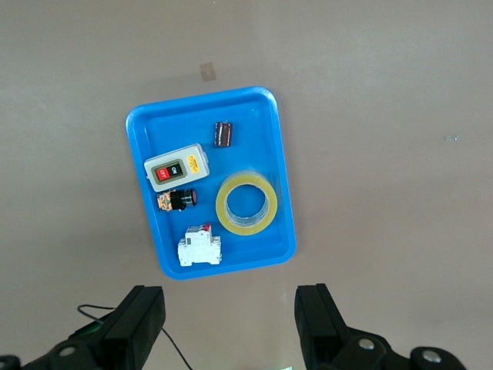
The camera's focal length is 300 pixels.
The side of the gripper that the tape seen at (250, 225) is on is the right.
Counting only the direction the gripper points, the tape seen at (250, 225) is ahead of the jaw tips by 38.0cm.
The planar move that aligns the end effector with the blue tray seen at (162, 127) is 14.8cm left and 13.9cm up.
The remaining forward travel before the fingers are even with the blue tray seen at (162, 127) is 39.1cm.
